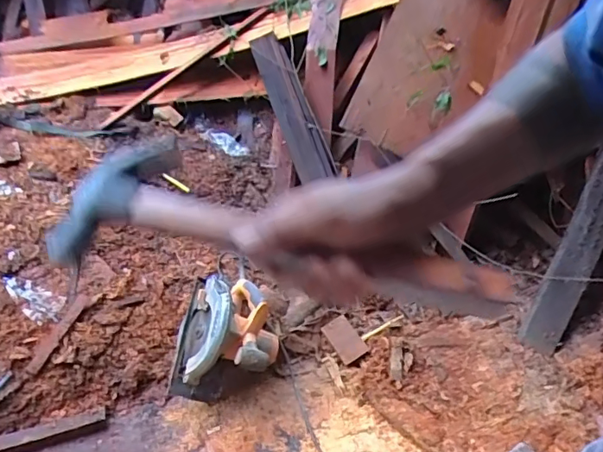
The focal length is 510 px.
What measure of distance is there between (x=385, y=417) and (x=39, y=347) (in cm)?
87.3

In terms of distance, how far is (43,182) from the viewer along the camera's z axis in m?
1.517

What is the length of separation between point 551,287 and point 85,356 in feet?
4.029

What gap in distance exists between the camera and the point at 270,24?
1630mm

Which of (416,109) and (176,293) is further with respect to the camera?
(416,109)

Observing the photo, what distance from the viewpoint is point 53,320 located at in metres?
1.261

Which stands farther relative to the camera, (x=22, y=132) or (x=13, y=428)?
(x=22, y=132)

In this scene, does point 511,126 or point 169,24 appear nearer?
point 511,126

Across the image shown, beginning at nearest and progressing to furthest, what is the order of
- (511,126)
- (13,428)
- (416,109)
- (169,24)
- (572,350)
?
(511,126) < (13,428) < (572,350) < (416,109) < (169,24)

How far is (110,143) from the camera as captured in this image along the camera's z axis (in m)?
1.600

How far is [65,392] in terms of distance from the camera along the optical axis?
1233mm

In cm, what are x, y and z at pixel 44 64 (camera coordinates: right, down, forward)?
(-97.3, -61.3, 191.9)

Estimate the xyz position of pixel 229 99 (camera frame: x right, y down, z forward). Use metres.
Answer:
(-0.244, -0.428, 1.716)

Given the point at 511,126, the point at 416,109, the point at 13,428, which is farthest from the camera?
the point at 416,109

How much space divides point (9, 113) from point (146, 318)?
959 mm

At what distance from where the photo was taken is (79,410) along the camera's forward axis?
1.227 metres

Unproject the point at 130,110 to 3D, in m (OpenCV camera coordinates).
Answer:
(-0.574, -0.386, 1.695)

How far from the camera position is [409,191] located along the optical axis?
1.126 feet

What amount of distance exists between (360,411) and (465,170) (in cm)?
107.1

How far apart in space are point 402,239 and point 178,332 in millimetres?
1109

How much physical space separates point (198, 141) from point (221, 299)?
68.6 cm

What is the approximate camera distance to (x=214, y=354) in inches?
46.14

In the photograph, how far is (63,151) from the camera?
1.559 metres
